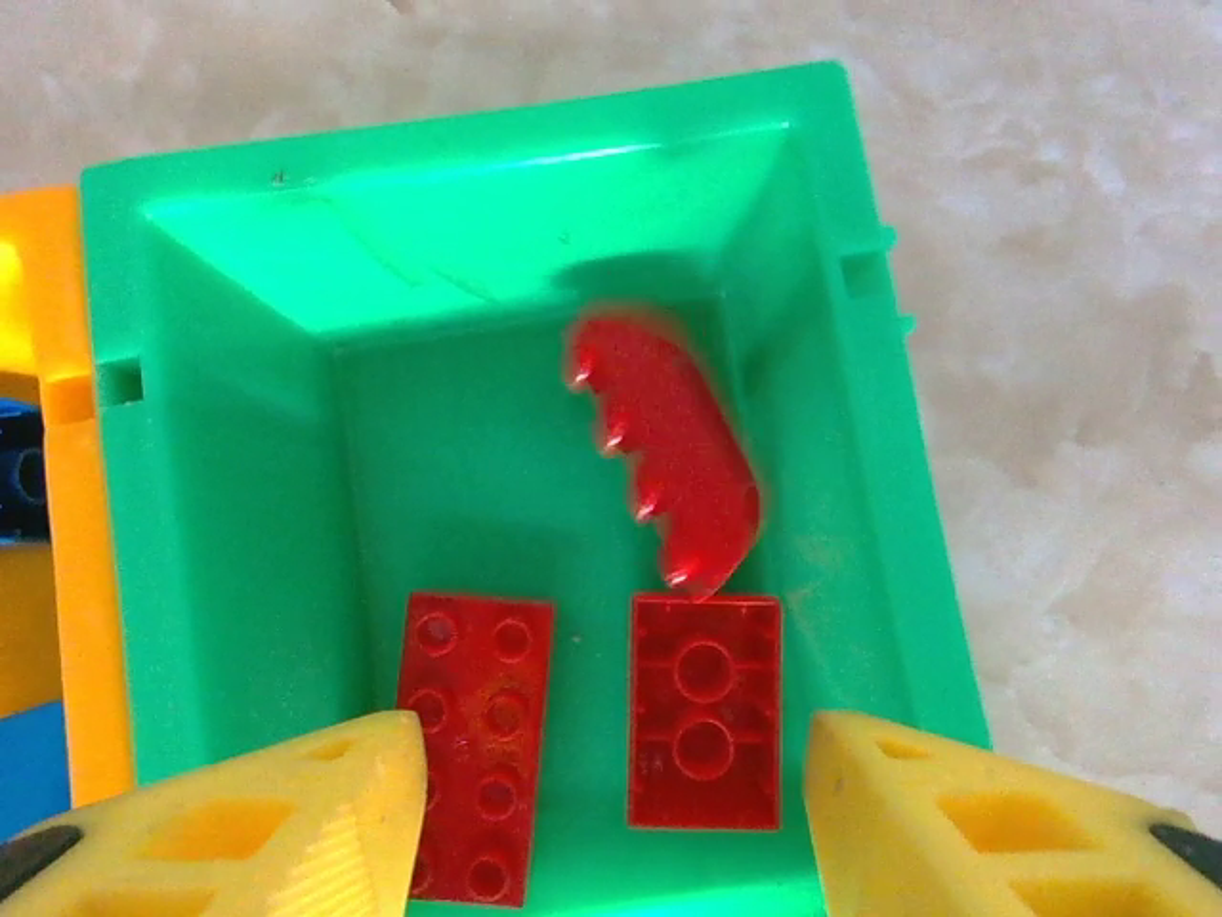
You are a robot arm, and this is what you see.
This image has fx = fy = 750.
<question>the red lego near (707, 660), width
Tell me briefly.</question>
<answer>Something like 3.1 centimetres.</answer>
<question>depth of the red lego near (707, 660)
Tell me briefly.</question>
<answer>15.8 centimetres.</answer>
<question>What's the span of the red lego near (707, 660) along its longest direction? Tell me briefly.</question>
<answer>Maybe 4.7 centimetres.</answer>
